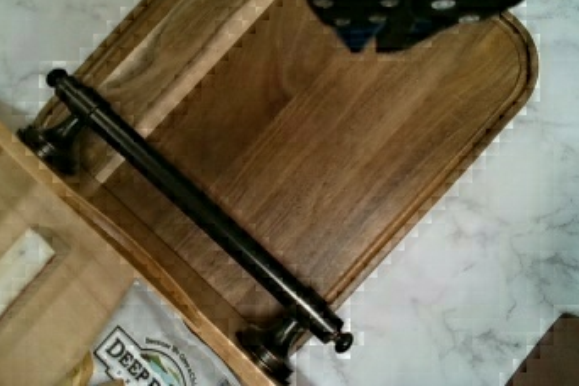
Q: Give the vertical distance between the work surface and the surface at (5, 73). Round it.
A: Approx. 0cm.
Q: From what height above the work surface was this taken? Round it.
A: Approx. 47cm.
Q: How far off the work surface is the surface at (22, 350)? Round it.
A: Approx. 3cm.
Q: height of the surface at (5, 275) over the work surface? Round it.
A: Approx. 6cm.
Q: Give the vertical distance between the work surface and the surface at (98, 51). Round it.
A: Approx. 2cm.
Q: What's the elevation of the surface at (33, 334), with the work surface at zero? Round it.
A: Approx. 3cm.
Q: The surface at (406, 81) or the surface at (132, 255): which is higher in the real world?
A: The surface at (132, 255).
